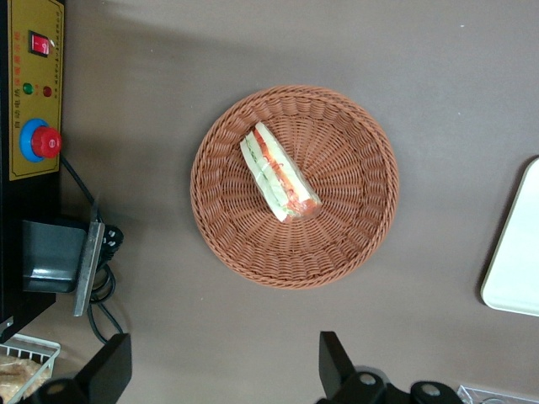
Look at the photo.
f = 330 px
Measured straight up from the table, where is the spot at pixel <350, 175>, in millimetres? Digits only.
18

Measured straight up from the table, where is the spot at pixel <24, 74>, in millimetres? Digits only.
90

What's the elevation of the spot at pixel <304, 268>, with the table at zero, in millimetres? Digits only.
34

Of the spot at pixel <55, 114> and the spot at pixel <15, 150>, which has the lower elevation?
spot at pixel <55, 114>

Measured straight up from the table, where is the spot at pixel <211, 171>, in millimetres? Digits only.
35

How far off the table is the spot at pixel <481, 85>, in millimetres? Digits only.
0

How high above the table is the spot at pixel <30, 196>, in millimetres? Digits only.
75

